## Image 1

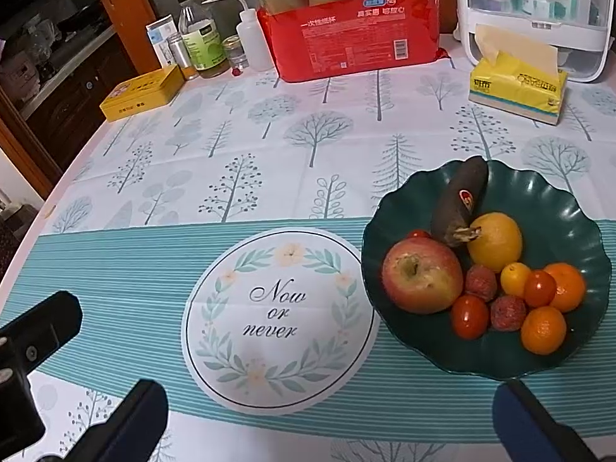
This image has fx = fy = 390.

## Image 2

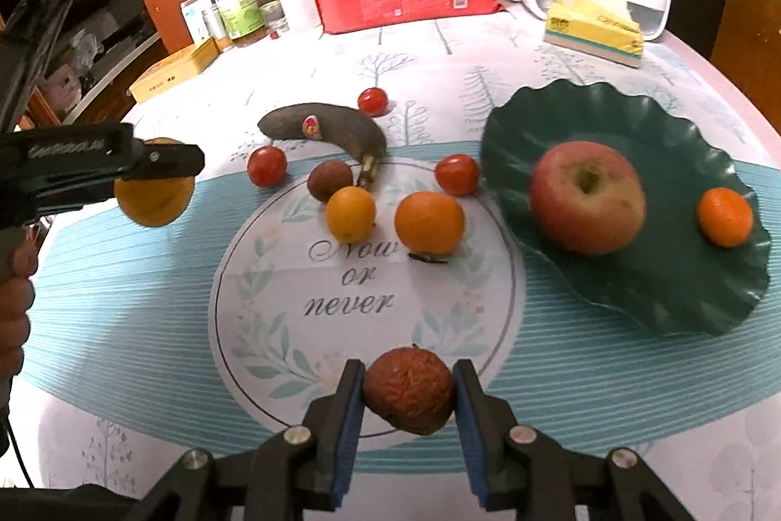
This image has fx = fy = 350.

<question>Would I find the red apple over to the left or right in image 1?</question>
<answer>right</answer>
